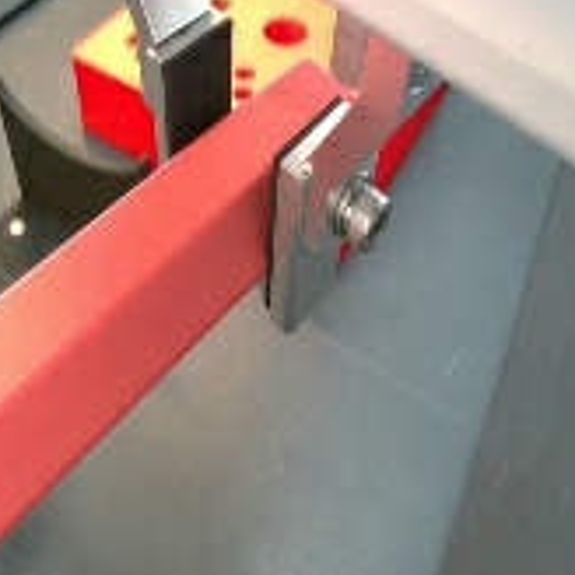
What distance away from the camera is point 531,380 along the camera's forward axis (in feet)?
1.03

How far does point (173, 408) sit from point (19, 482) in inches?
8.10

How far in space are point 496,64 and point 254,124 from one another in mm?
84

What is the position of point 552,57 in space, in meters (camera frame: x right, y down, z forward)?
(0.028, -0.018, 0.064)

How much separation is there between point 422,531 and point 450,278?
0.478ft

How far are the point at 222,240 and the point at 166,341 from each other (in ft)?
0.07

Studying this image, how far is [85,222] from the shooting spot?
1.165 ft

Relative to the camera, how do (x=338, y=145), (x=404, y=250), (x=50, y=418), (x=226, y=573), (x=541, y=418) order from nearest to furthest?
1. (x=50, y=418)
2. (x=338, y=145)
3. (x=226, y=573)
4. (x=541, y=418)
5. (x=404, y=250)

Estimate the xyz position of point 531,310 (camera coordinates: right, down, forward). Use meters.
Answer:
(0.149, 0.011, 0.357)

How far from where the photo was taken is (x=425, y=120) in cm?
47.3

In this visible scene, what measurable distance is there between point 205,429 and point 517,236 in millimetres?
250

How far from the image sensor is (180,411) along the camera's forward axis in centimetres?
30.6

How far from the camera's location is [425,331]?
35.7 centimetres

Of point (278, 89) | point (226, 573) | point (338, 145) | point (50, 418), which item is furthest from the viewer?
point (226, 573)

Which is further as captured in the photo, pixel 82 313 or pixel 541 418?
pixel 541 418

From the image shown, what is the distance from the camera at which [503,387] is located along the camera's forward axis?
0.33 m

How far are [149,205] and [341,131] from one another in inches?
1.80

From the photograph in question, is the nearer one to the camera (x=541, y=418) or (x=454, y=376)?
(x=541, y=418)

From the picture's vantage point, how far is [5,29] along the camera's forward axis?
513 millimetres

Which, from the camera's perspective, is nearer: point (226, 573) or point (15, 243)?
point (226, 573)

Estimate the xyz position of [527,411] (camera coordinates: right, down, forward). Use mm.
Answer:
(125, 49, 300)

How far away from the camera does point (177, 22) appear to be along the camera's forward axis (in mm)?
141

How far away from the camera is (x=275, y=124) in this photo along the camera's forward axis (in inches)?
5.71
